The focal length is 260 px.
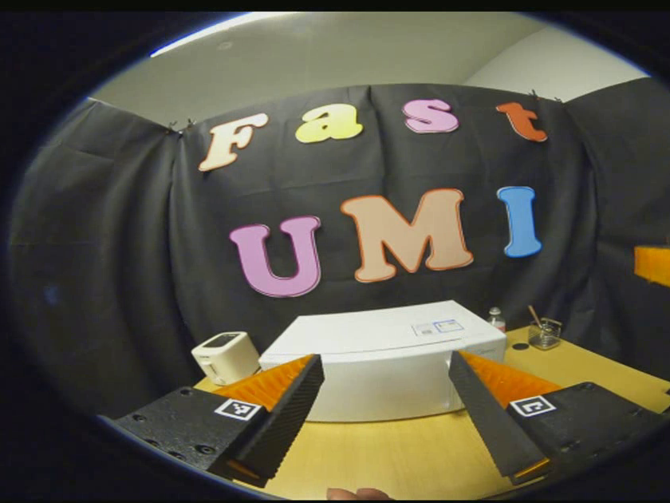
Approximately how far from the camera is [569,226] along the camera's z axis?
516 millimetres

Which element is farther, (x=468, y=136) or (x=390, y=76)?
(x=390, y=76)

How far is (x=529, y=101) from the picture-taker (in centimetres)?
55.6

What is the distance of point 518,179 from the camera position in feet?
1.902

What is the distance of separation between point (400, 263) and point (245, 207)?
45.7cm

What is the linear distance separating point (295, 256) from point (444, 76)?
38.52 inches

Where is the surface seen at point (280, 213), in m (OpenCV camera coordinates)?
(-0.150, -0.115, 0.673)

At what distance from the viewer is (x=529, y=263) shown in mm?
586

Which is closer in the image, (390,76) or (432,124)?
(432,124)

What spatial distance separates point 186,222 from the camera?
709 millimetres

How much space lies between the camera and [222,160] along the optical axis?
68.0 cm

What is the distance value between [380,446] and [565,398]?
13.71 inches

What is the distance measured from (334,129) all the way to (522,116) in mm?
623

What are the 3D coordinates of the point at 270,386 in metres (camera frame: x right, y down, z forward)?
(-0.031, 0.066, 0.096)

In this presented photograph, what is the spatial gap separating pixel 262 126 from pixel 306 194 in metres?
0.306

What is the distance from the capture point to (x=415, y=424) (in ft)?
1.005

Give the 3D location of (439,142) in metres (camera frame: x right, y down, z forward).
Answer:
(0.274, -0.347, 0.601)

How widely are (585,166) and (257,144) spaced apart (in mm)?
1051

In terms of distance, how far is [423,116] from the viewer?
59.9cm

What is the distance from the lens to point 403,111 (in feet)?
1.982

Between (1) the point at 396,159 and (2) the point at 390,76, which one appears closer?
(1) the point at 396,159
